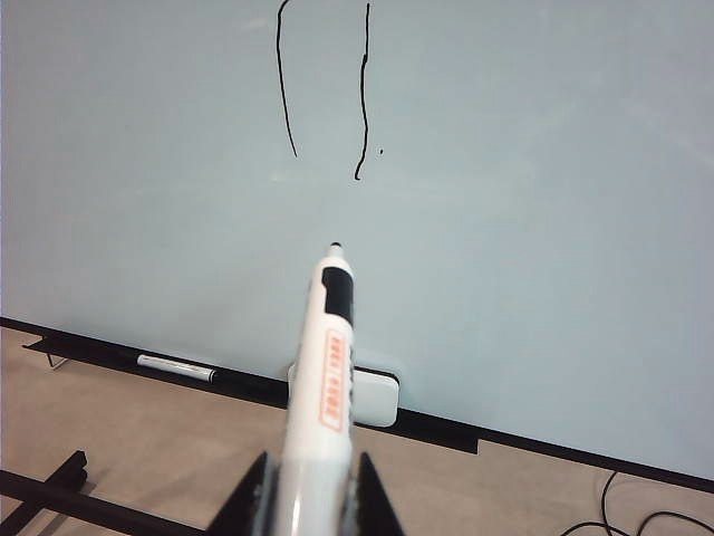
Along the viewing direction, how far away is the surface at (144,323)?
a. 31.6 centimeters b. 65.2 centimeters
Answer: b. 65.2 centimeters
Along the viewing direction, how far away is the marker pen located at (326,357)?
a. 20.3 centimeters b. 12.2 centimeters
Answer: b. 12.2 centimeters
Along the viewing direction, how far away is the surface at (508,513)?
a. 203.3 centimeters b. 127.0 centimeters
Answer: b. 127.0 centimeters
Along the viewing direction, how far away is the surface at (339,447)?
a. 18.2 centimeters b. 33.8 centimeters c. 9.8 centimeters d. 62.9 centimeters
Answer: c. 9.8 centimeters
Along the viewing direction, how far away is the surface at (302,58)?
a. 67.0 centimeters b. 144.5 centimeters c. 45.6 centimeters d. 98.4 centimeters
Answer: c. 45.6 centimeters
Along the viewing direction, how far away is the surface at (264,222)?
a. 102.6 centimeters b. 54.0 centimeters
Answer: b. 54.0 centimeters
